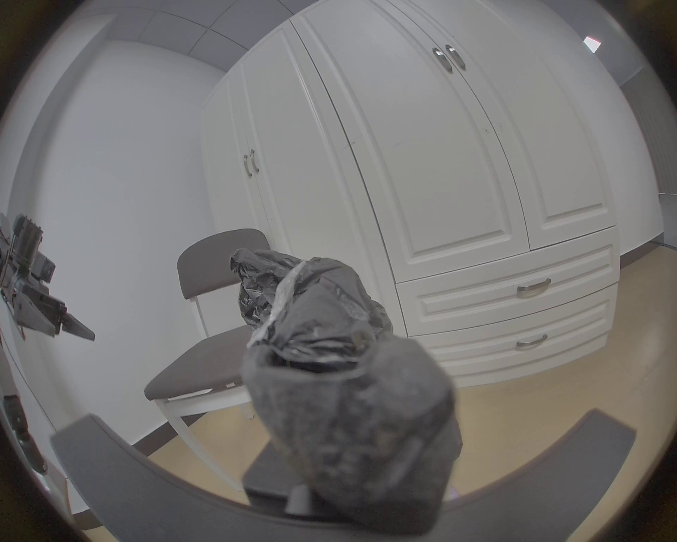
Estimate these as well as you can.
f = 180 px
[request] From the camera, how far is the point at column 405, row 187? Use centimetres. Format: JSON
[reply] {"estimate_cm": 45.4}
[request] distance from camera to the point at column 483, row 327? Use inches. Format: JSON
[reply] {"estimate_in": 17.3}
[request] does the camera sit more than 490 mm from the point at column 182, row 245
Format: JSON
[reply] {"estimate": true}
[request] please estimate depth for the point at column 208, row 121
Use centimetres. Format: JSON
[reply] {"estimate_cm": 72.8}
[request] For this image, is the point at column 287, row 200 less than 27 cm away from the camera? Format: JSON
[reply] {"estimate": false}
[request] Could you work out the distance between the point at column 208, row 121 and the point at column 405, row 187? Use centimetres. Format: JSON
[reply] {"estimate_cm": 116.5}
